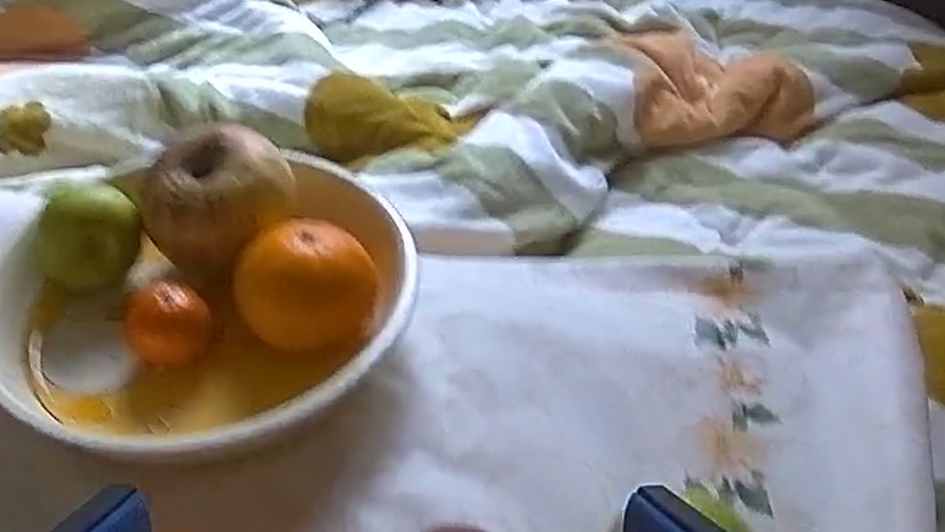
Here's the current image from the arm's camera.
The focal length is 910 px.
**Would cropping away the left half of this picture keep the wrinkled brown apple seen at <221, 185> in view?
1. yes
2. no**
2. no

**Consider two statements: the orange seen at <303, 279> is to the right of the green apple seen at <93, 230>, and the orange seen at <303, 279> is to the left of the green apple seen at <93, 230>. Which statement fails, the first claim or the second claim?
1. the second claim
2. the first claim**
1. the second claim

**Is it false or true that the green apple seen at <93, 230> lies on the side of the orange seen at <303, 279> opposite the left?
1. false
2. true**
1. false

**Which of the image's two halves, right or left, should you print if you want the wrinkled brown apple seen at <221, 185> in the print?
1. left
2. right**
1. left

